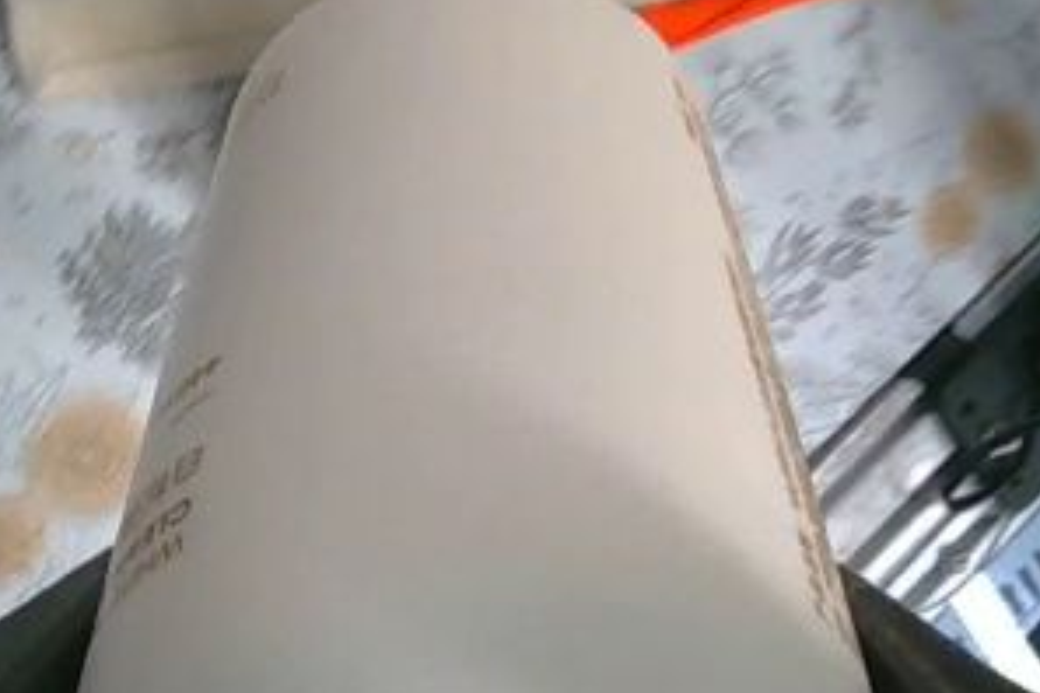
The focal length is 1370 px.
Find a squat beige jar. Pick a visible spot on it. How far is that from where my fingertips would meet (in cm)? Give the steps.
Where the fingertips would meet: pixel (466, 567), depth ≈ 14.9 cm
Squat beige jar: pixel (474, 589), depth ≈ 9.1 cm
Ahead = object depth - fingertip depth = 9.1 - 14.9 = -5.8 cm
Right of the fingertips ≈ 0.2 cm
Down from the fingertips ≈ -0.6 cm
Distance = sqrt(ahead^2 + right^2 + down^2) = sqrt((-5.8)^2 + 0.2^2 + (-0.6)^2) = 5.8 cm
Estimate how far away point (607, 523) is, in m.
0.098
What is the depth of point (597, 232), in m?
0.128
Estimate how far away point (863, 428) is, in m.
0.557
